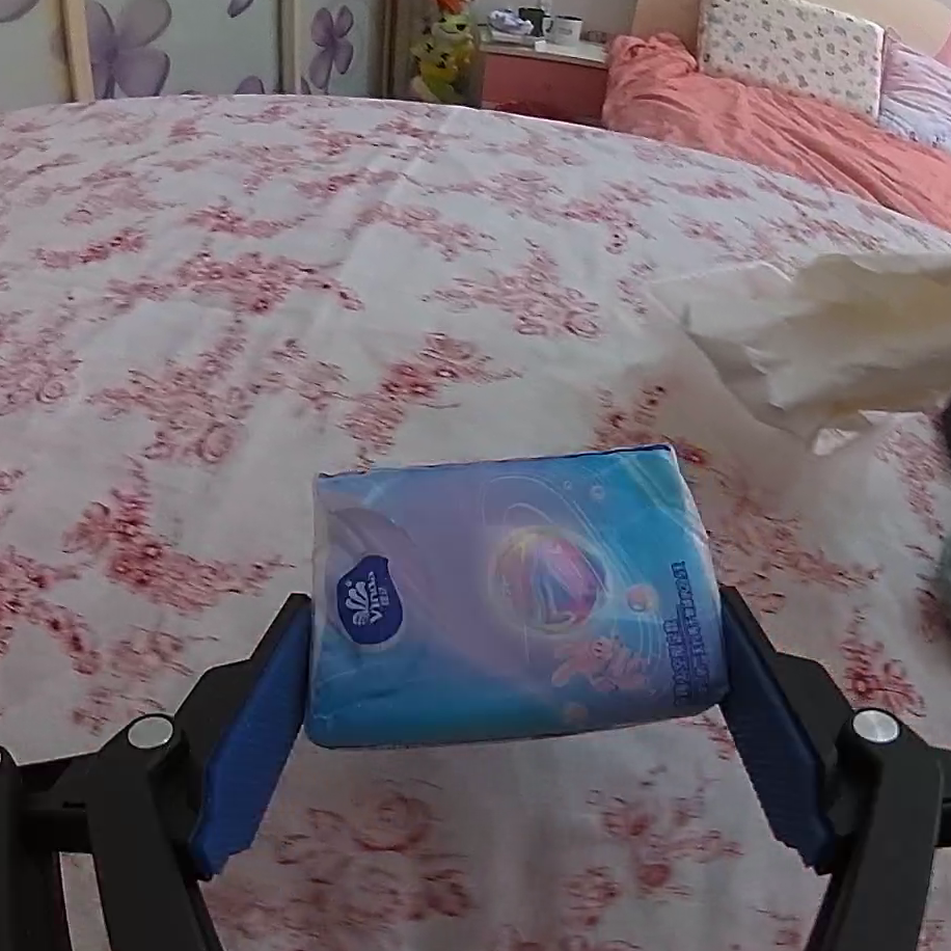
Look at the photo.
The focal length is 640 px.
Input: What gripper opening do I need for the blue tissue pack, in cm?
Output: 7.0 cm
